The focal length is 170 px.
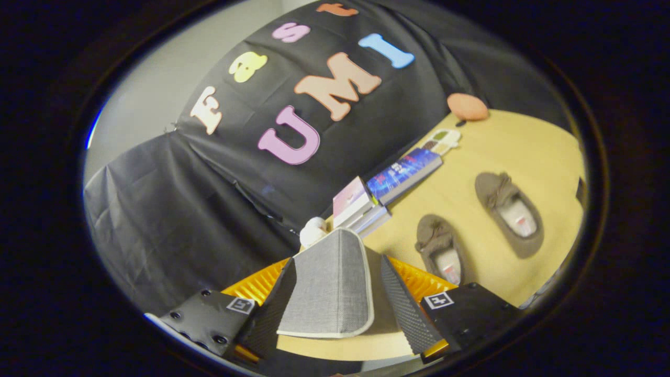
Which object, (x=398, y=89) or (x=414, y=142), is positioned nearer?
(x=398, y=89)

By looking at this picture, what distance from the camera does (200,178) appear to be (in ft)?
2.609

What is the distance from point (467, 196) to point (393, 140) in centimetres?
58.5

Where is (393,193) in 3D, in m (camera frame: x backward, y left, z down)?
(-0.522, -0.169, -0.007)

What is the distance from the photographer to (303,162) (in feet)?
3.006

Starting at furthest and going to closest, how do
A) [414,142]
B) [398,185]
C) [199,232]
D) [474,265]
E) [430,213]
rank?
[414,142] → [199,232] → [398,185] → [430,213] → [474,265]

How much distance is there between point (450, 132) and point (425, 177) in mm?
309

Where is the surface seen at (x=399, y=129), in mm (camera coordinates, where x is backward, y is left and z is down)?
(-789, -311, -389)

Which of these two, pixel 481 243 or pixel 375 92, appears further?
pixel 375 92

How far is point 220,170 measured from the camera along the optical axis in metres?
0.909

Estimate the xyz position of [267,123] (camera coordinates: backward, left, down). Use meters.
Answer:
(-0.800, 0.392, -0.445)

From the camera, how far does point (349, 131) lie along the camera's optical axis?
0.815 m

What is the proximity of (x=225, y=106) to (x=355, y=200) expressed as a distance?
979 millimetres

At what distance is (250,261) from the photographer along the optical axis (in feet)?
2.448

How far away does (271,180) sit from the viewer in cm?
98.1

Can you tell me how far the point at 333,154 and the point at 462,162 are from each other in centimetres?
63.1

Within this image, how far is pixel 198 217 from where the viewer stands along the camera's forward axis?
654 millimetres

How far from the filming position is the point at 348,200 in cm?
62.7

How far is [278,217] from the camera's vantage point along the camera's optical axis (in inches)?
43.02

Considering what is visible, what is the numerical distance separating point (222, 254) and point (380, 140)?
1.042m

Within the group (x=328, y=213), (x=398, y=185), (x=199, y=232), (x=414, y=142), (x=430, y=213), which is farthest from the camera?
(x=328, y=213)

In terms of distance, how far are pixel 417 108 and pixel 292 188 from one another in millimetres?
878

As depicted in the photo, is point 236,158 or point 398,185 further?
point 236,158
